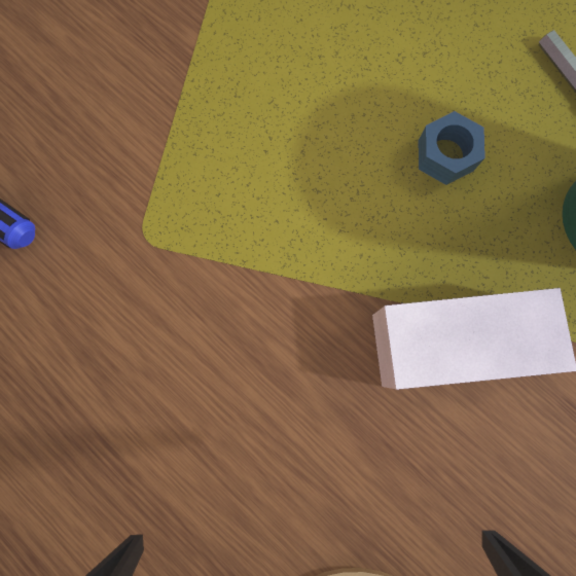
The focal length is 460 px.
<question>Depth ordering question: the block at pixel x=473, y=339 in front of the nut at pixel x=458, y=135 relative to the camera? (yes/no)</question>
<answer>yes</answer>
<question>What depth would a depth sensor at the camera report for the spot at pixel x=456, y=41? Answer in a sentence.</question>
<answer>In camera coordinates, the spot at pixel x=456, y=41 has a depth of 9 inches.</answer>
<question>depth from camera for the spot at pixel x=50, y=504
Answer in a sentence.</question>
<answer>The range from the camera to the spot at pixel x=50, y=504 is 8 inches.</answer>
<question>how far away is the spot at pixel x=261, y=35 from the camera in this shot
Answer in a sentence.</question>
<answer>The spot at pixel x=261, y=35 lies at roughly 9 inches from the camera.</answer>
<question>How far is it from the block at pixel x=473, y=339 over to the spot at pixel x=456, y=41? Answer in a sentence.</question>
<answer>The direct distance between the block at pixel x=473, y=339 and the spot at pixel x=456, y=41 works out to 6 inches.</answer>
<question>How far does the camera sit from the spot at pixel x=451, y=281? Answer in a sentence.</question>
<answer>The image puts the spot at pixel x=451, y=281 at a depth of 8 inches.</answer>
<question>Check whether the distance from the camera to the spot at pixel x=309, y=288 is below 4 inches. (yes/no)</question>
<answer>no</answer>
